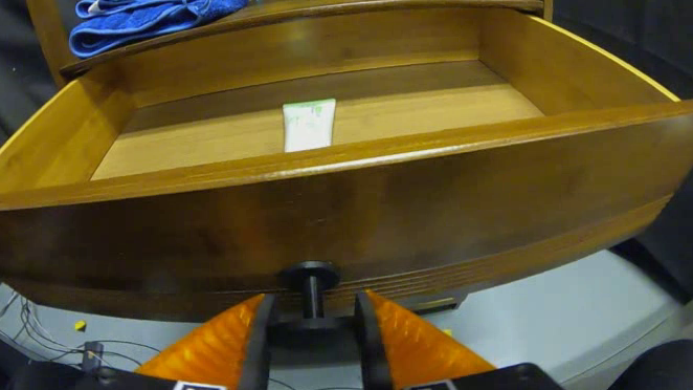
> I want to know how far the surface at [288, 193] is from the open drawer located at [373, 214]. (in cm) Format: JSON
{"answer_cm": 3}
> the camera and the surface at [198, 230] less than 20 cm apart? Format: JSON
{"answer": true}
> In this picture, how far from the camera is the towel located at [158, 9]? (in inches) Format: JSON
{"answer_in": 10}
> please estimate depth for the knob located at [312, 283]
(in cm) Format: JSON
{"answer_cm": 14}
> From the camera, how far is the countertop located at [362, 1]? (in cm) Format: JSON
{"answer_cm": 27}
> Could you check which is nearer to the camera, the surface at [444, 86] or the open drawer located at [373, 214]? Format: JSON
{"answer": "open drawer located at [373, 214]"}
